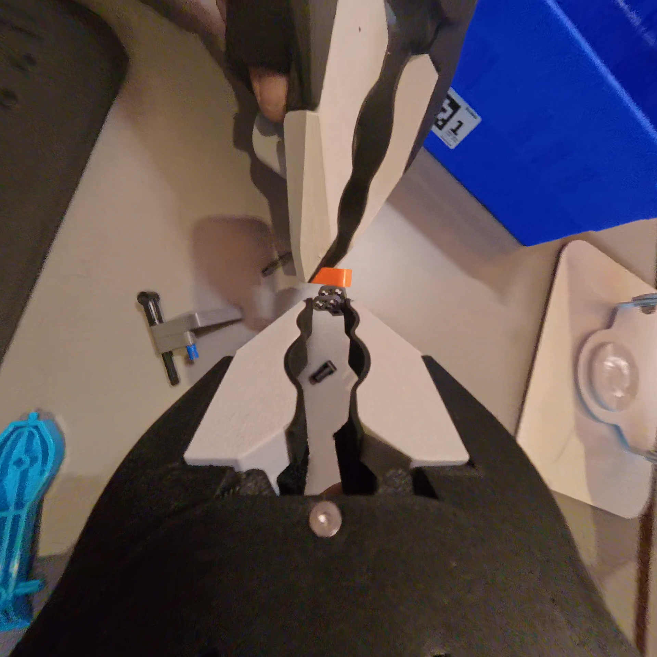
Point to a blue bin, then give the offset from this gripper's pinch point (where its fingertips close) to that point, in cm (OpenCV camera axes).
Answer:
[551,124], offset (12.9, -10.4, 0.8)

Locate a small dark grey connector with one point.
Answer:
(329,297)

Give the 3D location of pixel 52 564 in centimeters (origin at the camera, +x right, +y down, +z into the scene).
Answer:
(-13.8, 11.8, 13.8)

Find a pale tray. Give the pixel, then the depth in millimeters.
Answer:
(540,391), 235 millimeters

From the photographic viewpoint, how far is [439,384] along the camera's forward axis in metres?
0.083

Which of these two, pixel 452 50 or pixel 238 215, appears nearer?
pixel 452 50

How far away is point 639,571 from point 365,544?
0.397 m

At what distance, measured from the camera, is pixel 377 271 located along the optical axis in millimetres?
204

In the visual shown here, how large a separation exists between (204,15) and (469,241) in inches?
9.62

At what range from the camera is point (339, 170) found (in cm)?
10.5

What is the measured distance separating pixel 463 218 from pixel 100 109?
0.255 metres

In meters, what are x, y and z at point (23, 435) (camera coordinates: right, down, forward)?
(-0.150, 0.053, 0.135)

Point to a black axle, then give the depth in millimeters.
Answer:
(170, 368), 155 millimeters

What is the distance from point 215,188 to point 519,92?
0.614ft

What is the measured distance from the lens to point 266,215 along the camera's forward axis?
183 millimetres

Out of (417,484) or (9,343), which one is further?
(9,343)

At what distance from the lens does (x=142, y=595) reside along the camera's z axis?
0.134ft

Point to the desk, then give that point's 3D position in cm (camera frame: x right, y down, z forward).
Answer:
(106,213), at (-12.6, -6.6, 15.7)

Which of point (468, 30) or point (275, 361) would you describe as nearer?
point (275, 361)

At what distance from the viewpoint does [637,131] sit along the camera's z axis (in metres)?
0.140

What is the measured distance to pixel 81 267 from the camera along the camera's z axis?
15.2cm

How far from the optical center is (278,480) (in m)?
0.172
